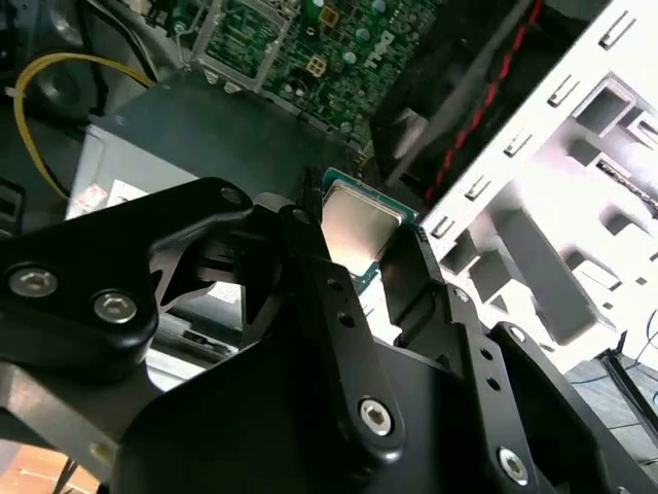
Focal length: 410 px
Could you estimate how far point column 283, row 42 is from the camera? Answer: Around 10.8 inches.
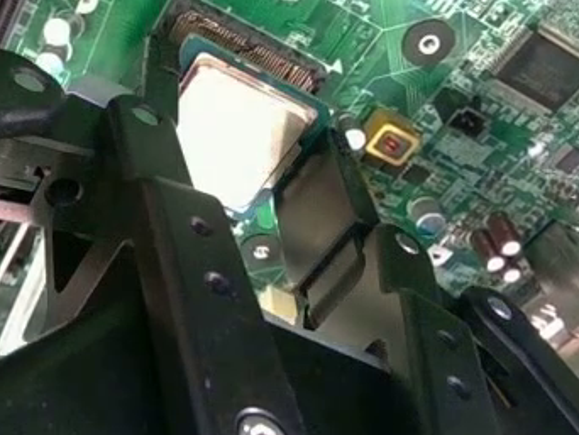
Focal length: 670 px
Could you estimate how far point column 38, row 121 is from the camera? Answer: Around 3.9 inches.
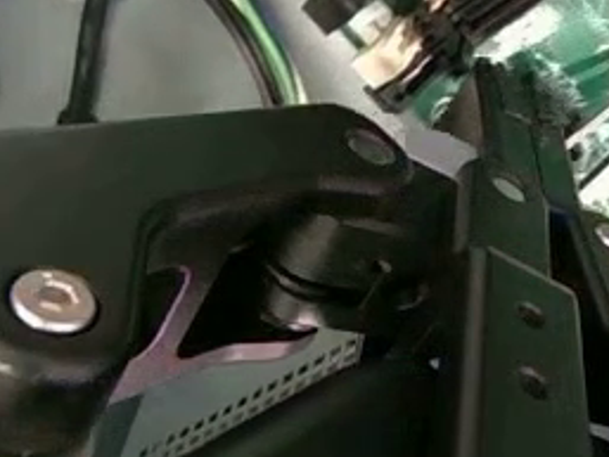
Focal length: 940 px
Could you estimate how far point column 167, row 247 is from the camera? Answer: Around 3.7 inches.
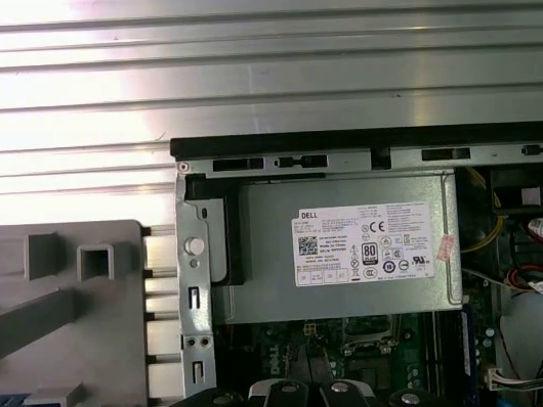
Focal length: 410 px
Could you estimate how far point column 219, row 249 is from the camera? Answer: Around 8.4 inches.
